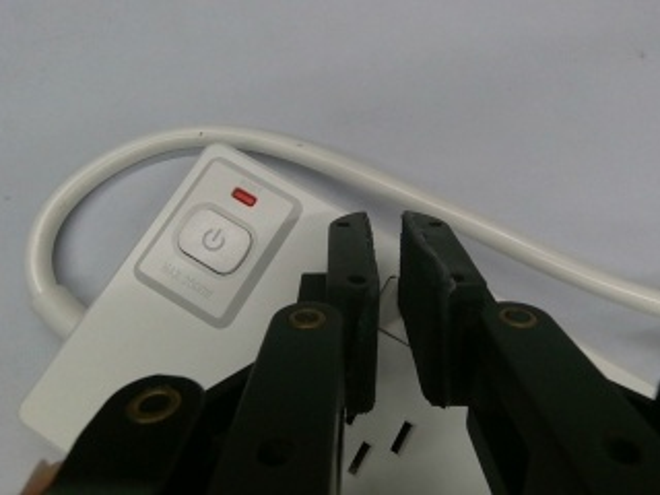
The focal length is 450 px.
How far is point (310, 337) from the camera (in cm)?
6.8
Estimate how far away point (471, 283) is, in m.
0.075
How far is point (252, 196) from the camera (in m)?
0.117
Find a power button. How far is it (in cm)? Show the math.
Position in the image: (213, 240)
Endpoints: (184, 223), (245, 258)
Span in the image = √((245 − 184)² + (258 − 223)²) = 70 px
Actual span ≈ 1.8 cm
Distance = focal length × actual span / span in the image = 450 × 1.8 / 70 = 11.6 cm
